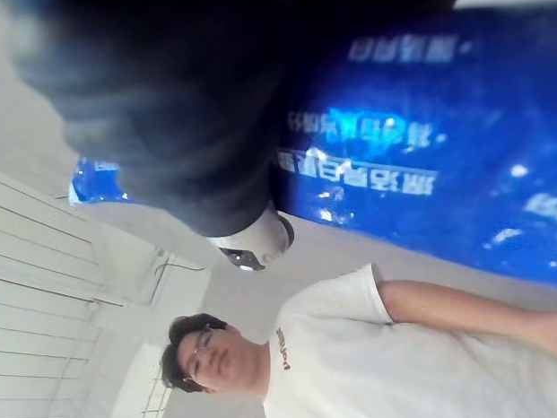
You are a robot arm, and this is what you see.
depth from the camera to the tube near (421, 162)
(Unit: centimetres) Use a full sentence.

The depth of the tube near (421, 162) is 6.7 centimetres.

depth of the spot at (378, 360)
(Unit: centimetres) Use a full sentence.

The depth of the spot at (378, 360) is 51.6 centimetres.

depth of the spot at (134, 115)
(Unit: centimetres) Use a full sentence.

The depth of the spot at (134, 115) is 5.2 centimetres.

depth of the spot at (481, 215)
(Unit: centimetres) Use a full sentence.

The depth of the spot at (481, 215) is 6.5 centimetres.

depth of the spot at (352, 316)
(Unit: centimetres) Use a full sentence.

The depth of the spot at (352, 316) is 59.4 centimetres.

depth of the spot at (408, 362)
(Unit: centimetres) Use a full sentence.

The depth of the spot at (408, 362) is 49.8 centimetres.

